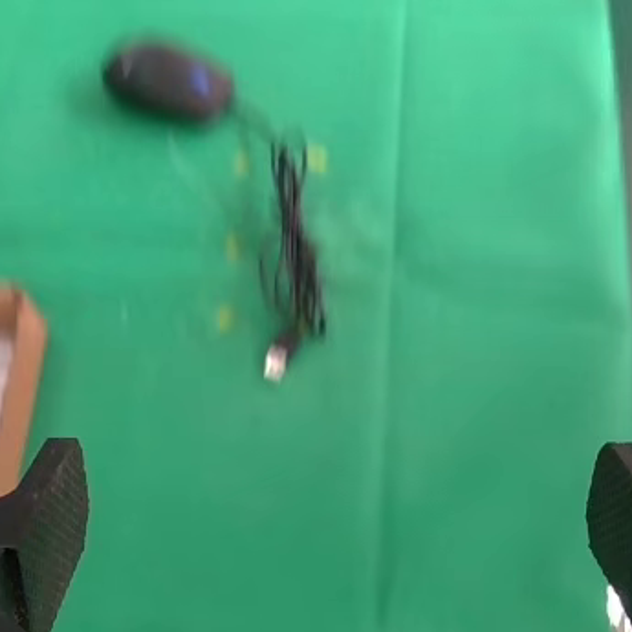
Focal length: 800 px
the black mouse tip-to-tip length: 4 inches.
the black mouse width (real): 2 inches.
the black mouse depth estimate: 23 inches.
